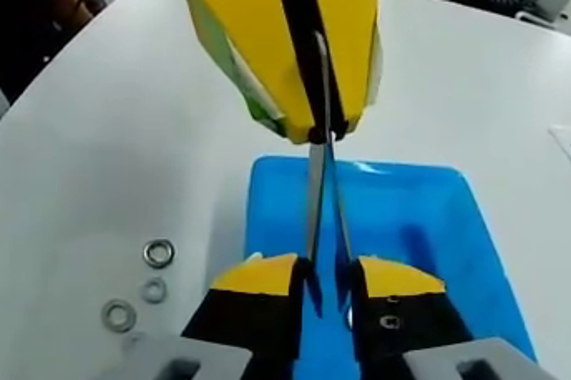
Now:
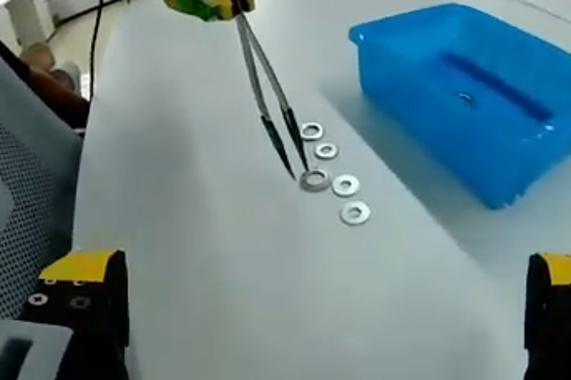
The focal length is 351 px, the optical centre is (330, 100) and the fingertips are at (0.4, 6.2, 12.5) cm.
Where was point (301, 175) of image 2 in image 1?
[111, 298]
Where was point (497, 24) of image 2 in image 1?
[476, 220]
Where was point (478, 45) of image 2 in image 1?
[447, 237]
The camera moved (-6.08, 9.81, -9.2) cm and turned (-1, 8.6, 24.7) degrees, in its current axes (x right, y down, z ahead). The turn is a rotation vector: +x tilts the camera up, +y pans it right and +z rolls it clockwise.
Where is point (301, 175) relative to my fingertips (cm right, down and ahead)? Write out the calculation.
Same point in image 1: (111, 298)
Lens distortion: too large to triangulate
Depth by eye: about 21.5 cm
Right of the camera = (x - centre x) * depth / focal length = (301 - 330) * 21.5 / 351 = -1.8 cm
Down from the camera = (y - centre y) * depth / focal length = (175 - 100) * 21.5 / 351 = 4.6 cm
Offset = (right, down, depth) - fingertips = (-1.8, 4.6, 21.5) - (0.4, 6.2, 12.5) = (-2.2, -1.6, 9.0) cm
Would the fingertips close on that exact spot? no
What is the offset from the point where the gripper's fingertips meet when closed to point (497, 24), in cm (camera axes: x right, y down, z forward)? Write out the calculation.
Same point in image 1: (476, 220)
Lens distortion: too large to triangulate
Depth by eye: about 26.5 cm
Right of the camera: about 13.9 cm
Down from the camera: about -6.4 cm
Offset = (right, down, depth) - fingertips = (13.9, -6.4, 26.5) - (0.4, 6.2, 12.5) = (13.5, -12.6, 14.0) cm
Would the fingertips close on that exact spot? no
